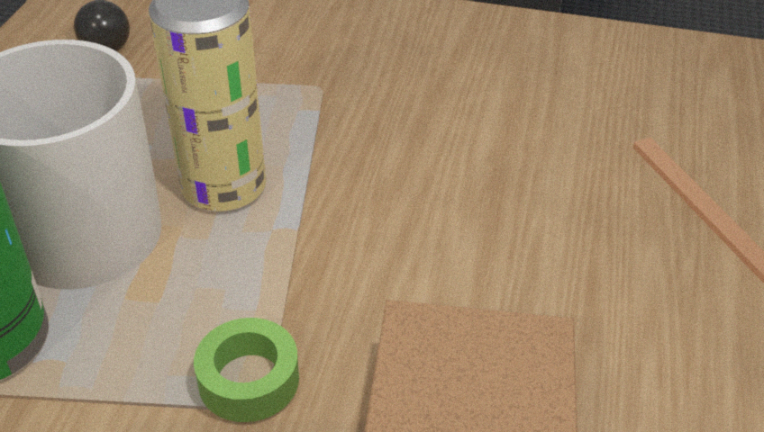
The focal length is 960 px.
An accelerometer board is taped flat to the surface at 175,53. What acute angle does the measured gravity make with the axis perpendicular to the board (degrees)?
90 degrees
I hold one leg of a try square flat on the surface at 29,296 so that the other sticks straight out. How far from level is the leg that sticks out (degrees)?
0 degrees
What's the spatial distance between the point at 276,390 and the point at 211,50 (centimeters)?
18 centimeters
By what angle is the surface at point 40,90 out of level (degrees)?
90 degrees
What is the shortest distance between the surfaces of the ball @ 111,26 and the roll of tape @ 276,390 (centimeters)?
29 centimeters
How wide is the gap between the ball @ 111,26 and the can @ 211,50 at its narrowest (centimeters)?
14 centimeters
